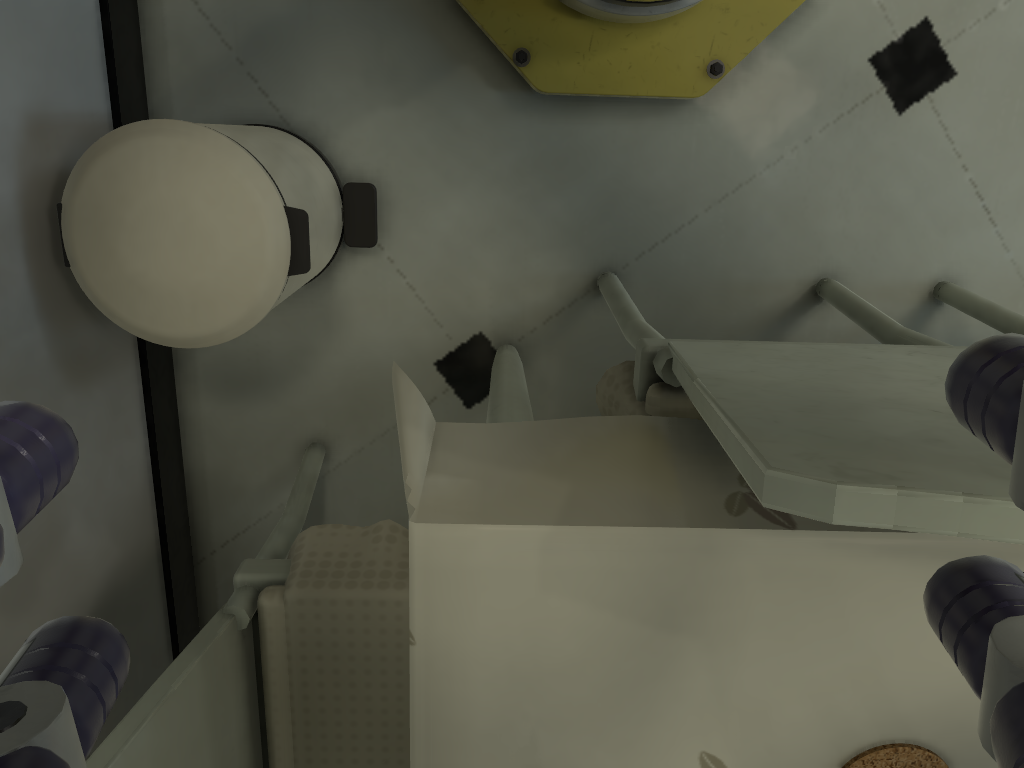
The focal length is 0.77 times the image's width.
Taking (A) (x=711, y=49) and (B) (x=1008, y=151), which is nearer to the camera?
(A) (x=711, y=49)

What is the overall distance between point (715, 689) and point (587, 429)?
0.236 metres

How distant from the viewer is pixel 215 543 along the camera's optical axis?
1379 mm

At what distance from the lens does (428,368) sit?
1.292 meters

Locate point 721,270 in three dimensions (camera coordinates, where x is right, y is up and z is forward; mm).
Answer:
(331, 179, 1253)

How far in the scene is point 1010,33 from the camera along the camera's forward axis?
1158mm

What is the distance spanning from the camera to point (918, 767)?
0.609 metres

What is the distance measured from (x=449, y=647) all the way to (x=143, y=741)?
323 mm

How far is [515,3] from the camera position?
1.091 meters

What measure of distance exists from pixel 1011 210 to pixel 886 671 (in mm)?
948

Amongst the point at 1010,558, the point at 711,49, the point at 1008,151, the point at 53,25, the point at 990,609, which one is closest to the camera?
the point at 990,609

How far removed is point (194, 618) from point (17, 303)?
0.727 m

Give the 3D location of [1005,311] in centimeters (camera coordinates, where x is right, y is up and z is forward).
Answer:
(69.1, 10.1, 111.0)

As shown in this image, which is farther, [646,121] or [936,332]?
[936,332]

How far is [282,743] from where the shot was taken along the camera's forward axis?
0.943m

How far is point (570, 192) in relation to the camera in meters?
1.213

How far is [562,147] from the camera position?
119.3cm

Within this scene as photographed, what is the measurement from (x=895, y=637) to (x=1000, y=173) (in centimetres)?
94.0

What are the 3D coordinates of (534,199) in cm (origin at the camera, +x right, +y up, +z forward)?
(3.4, 28.3, 121.5)

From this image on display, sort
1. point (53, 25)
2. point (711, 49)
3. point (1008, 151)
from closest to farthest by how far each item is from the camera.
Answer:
point (53, 25), point (711, 49), point (1008, 151)

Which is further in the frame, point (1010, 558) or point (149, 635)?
point (149, 635)

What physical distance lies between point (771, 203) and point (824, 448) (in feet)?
2.770

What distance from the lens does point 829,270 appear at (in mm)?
1257
